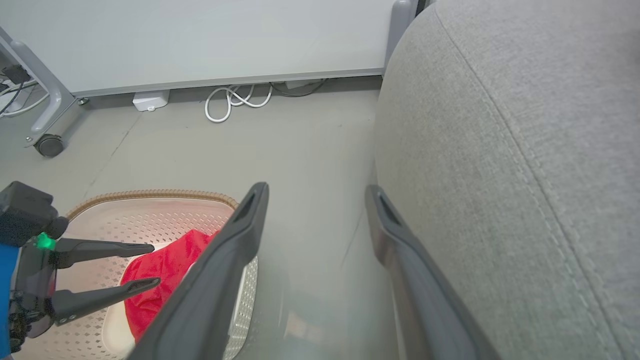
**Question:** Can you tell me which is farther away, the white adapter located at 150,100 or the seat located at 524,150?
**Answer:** the white adapter

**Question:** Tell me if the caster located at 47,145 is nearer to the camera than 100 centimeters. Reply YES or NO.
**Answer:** YES

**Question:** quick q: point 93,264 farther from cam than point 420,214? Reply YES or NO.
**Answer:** YES

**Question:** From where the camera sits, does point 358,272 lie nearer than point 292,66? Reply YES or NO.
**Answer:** YES

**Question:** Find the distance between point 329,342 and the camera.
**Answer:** 36.3 centimeters

